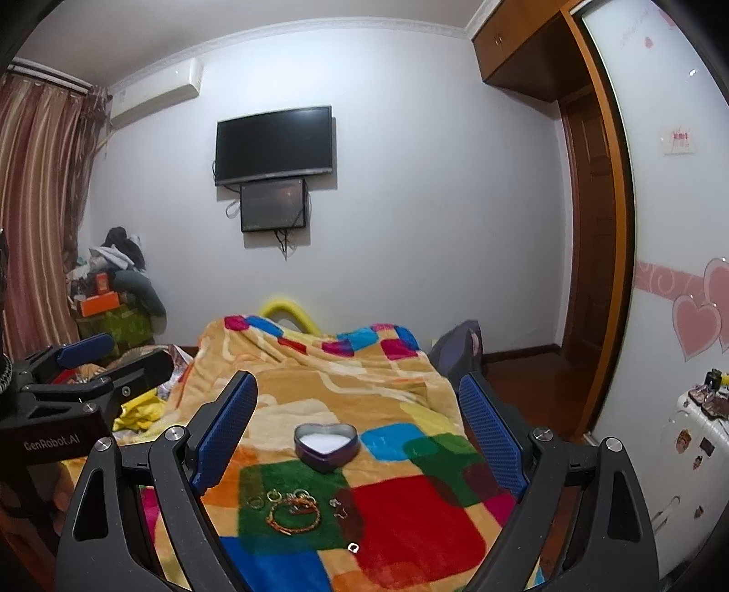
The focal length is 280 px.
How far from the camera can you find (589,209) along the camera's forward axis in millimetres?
1341

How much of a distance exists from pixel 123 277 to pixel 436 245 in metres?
1.991

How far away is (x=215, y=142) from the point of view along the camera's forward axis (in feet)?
4.461

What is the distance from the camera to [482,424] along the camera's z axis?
10.1 cm

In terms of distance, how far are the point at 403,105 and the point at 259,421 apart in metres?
1.793

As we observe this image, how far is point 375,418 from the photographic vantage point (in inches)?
19.19

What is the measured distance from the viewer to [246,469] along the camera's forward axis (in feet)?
1.108

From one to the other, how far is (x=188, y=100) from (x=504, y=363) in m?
2.969

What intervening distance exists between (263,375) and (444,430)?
1.337ft

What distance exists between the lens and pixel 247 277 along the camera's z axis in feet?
5.384

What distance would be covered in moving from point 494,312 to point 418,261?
2.158 ft

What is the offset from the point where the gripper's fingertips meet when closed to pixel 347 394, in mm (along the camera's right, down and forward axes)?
(-17, 158, 440)

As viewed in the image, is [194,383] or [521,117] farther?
[521,117]

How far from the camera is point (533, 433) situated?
79mm

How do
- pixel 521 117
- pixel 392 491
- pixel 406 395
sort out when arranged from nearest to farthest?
pixel 392 491 < pixel 406 395 < pixel 521 117

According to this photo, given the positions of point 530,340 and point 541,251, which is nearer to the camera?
point 541,251

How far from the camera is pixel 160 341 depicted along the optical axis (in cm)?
171.4

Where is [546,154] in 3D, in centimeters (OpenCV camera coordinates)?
(139.5, -108.0, 150.1)

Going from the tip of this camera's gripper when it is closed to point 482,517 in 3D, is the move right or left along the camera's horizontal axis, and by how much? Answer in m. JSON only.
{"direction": "right", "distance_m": 0.157}

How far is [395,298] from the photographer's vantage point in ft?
5.586

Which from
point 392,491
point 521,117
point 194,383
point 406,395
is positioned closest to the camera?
point 392,491

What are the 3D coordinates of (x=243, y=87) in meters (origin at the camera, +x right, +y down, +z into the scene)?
(-0.733, -1.410, 1.344)

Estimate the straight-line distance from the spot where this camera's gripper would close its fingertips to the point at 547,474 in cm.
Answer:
9.2

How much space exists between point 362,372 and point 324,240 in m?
0.989

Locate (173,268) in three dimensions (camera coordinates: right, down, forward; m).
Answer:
(-1.219, -0.223, 1.601)

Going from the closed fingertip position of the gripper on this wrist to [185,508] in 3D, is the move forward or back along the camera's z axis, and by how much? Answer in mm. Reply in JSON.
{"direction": "back", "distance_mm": 80}
